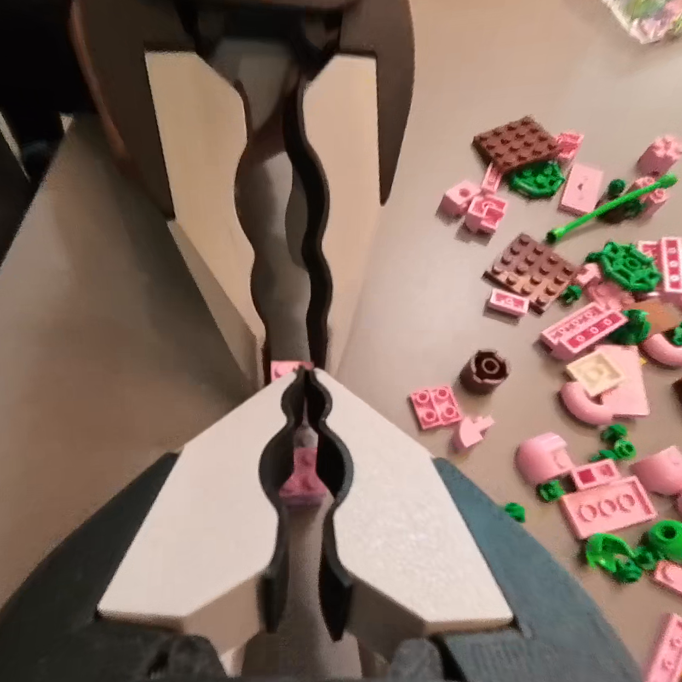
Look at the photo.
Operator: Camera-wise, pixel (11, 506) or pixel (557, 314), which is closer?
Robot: pixel (11, 506)
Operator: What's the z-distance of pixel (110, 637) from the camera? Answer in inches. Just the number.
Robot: 2.1
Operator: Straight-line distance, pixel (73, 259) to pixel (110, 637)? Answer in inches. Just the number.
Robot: 7.3
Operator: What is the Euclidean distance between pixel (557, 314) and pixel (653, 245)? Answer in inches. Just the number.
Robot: 2.5
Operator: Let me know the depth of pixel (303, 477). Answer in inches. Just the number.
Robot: 5.6
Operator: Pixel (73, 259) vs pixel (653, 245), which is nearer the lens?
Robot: pixel (73, 259)
